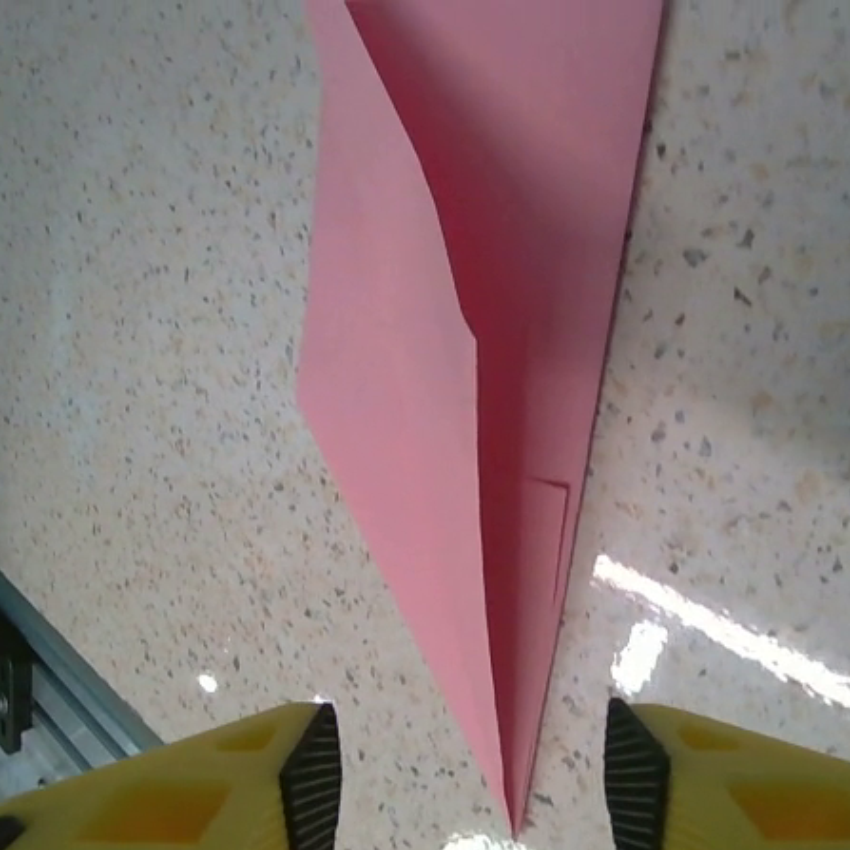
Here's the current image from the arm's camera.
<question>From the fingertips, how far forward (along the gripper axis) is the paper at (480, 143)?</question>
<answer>11.1 cm</answer>
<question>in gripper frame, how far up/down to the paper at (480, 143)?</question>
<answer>up 6.3 cm</answer>
